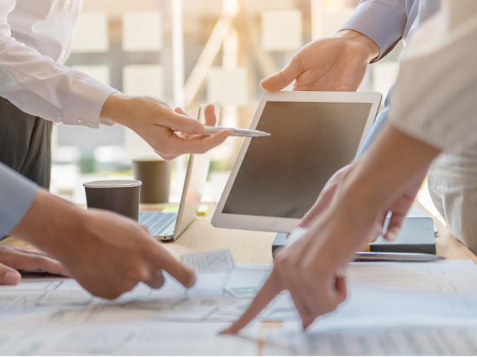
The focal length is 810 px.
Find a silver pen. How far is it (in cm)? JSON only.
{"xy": [396, 257], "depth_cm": 95.3}
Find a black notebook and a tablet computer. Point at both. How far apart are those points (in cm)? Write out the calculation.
Black notebook: at (403, 243), depth ≈ 97.4 cm
Tablet computer: at (293, 156), depth ≈ 108.2 cm
Gap across the image ≈ 15.7 cm
Depth gap = 108.2 - 97.4 = 10.8 cm
Total distance = √(gap across the image² + depth gap²) = √(15.7² + 10.8²) = 19.1 cm
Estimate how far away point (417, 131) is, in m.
0.696
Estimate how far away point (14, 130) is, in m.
1.278
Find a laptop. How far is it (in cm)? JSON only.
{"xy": [188, 201], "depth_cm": 116.4}
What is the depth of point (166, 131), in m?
1.085
